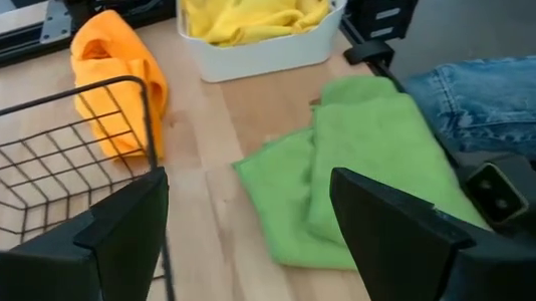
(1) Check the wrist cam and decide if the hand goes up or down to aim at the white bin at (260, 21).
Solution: up
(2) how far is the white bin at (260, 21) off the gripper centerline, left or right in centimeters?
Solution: 3.7 right
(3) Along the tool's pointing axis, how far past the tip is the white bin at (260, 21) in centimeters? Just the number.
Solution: 31.8
